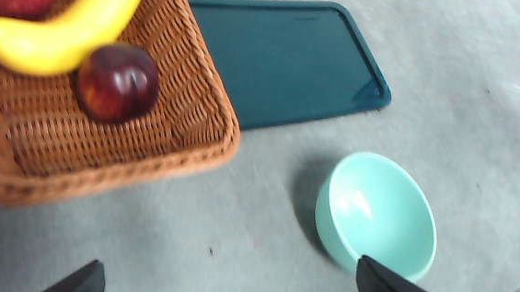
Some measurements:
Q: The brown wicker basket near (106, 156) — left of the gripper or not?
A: yes
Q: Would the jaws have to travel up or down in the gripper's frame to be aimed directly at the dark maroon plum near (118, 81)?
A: up
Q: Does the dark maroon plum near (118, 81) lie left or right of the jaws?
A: left
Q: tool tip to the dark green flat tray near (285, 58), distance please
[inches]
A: roughly 15.9 in
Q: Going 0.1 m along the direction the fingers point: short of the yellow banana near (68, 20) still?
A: yes
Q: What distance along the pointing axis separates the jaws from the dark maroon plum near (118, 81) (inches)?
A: roughly 8.0 in
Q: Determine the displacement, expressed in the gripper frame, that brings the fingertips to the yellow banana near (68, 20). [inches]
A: 5.0 in to the left / 2.5 in up / 9.5 in forward
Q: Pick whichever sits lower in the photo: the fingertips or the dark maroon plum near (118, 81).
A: the fingertips
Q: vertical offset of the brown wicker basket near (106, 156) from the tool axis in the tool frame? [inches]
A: 1.6 in down
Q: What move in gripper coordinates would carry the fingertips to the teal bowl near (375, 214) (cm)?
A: 15.3 cm to the right / 13.1 cm down / 29.9 cm forward
